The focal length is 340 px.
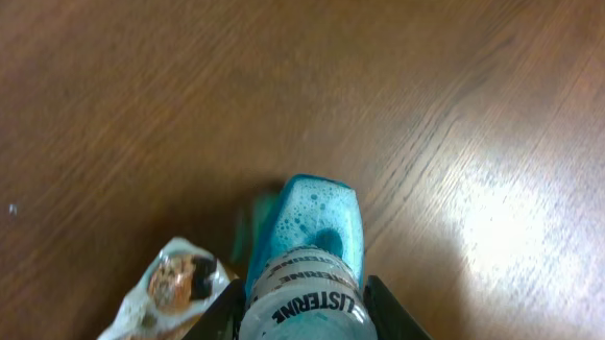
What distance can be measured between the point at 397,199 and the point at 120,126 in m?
0.211

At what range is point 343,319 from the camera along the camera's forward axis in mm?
67

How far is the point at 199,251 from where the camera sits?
0.645 feet

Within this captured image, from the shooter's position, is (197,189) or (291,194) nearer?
(291,194)

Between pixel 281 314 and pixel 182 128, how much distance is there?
0.203m

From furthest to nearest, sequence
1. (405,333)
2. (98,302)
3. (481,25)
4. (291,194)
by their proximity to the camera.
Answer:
(481,25) → (98,302) → (291,194) → (405,333)

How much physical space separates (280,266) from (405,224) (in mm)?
206

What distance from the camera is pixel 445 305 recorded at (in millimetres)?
262

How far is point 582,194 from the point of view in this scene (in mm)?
300

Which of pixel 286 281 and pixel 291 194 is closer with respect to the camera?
pixel 286 281

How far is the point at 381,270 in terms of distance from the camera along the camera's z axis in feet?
0.840

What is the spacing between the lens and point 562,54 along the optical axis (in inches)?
12.52

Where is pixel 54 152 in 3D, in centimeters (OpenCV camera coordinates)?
(-16.5, -1.1, 22.7)

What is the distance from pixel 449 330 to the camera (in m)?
0.259

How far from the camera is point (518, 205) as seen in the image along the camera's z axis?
11.27 inches

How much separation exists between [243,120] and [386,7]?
158 millimetres

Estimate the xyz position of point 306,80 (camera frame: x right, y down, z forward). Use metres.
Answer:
(0.003, -0.070, 0.266)

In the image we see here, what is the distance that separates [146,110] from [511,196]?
0.301 metres

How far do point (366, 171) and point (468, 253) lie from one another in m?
0.109

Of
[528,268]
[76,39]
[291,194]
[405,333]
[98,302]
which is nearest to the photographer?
[405,333]

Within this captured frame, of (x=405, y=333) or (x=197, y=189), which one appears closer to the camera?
(x=405, y=333)

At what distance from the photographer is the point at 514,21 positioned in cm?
31.3

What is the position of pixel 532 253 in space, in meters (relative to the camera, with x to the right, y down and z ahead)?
(0.197, 0.072, 0.282)
